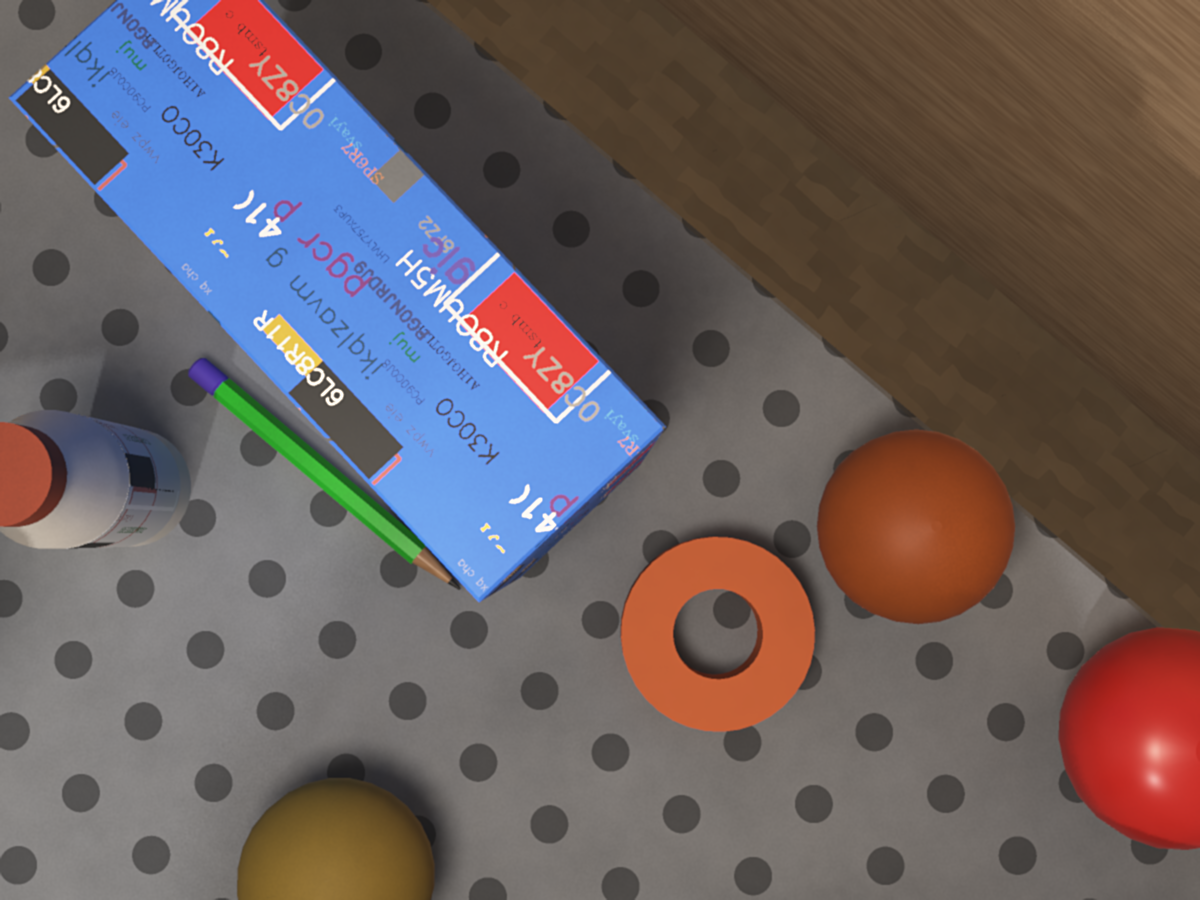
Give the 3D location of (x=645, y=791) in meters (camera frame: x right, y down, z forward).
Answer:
(0.017, 0.125, 0.560)

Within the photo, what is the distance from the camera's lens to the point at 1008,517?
51.3 centimetres

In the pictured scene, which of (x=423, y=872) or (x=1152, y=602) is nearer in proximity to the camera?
(x=423, y=872)

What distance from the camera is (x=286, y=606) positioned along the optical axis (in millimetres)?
563

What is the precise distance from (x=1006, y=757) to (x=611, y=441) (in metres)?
0.272

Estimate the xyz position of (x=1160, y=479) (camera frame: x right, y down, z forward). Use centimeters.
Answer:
(44.9, 2.4, 123.0)

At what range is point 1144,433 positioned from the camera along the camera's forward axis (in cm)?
123.2

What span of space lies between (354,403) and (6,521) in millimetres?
138

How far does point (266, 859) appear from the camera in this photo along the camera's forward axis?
19.70 inches

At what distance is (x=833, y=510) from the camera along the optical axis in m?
0.519

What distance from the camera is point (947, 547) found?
49.9 centimetres

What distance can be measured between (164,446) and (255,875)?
15.4 centimetres

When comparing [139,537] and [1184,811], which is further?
[139,537]

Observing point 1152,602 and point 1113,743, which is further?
point 1152,602

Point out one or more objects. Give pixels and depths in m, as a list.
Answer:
- bottle [87,482]: 0.464 m

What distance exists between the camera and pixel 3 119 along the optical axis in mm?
573

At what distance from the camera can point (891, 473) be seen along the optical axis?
50.7 cm

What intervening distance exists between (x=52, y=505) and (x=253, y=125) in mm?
146
